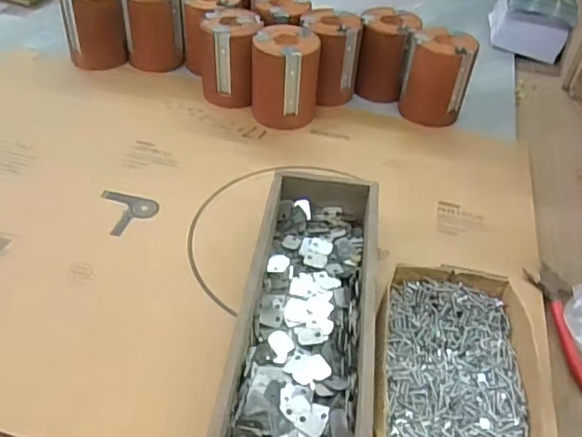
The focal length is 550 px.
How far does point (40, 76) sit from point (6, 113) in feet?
0.314

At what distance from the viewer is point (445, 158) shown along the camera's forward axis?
0.650 metres

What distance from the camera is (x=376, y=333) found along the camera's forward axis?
0.396 m

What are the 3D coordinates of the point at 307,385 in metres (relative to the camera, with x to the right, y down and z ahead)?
(0.012, 0.120, 0.399)

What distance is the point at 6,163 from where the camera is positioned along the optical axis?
1.961ft

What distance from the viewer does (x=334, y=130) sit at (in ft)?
2.250

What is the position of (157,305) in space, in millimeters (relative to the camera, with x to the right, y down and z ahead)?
(-117, 76, 483)

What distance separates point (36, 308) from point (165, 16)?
1.391ft

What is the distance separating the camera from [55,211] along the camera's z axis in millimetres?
546

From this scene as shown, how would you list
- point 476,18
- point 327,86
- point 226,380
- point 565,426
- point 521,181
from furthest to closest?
1. point 476,18
2. point 327,86
3. point 521,181
4. point 565,426
5. point 226,380

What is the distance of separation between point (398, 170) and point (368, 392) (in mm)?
328

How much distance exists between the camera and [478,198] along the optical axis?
0.599 m

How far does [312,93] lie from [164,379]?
0.382 metres

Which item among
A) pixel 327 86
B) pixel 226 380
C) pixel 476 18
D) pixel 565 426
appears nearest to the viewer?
pixel 226 380

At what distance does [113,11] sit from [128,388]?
49.9 centimetres

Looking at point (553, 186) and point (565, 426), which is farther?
point (553, 186)

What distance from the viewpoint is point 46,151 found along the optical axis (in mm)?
618

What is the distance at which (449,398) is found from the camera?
1.303 ft

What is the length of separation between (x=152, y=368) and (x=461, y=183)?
382 mm

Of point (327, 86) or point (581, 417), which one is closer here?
point (581, 417)

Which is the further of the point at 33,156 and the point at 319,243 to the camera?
the point at 33,156

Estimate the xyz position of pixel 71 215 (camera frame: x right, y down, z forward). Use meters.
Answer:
(-0.215, -0.003, 0.543)

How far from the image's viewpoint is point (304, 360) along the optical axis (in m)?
0.417
